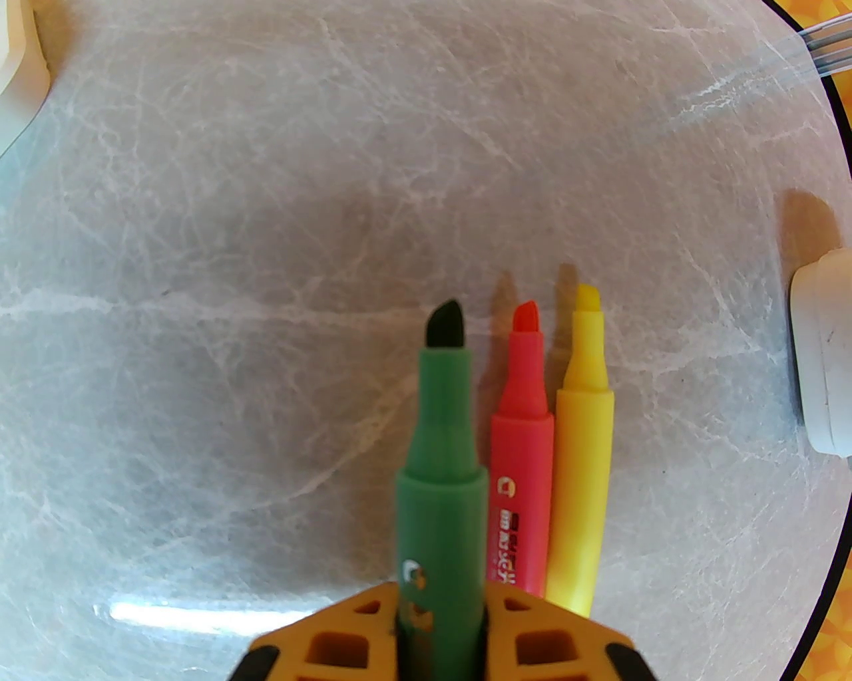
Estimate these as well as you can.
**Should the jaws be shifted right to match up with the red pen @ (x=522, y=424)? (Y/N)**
Y

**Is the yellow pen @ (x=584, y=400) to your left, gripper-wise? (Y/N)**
N

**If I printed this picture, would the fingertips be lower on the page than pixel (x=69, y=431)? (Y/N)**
Y.

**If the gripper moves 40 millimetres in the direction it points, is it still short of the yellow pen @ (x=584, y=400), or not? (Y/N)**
N

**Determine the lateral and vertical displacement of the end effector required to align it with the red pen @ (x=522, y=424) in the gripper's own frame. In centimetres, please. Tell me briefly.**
It's 1.8 centimetres to the right and 2.9 centimetres up.

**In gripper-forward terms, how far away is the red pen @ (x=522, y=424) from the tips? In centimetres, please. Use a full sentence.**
Projected onto the approach axis, the distance from the fingertips to the red pen @ (x=522, y=424) comes to 2.2 centimetres.

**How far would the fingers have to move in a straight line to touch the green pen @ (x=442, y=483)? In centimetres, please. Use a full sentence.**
From the fingertips, the distance to the green pen @ (x=442, y=483) comes to 4.1 centimetres.

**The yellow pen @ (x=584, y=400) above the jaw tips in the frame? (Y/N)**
Y.

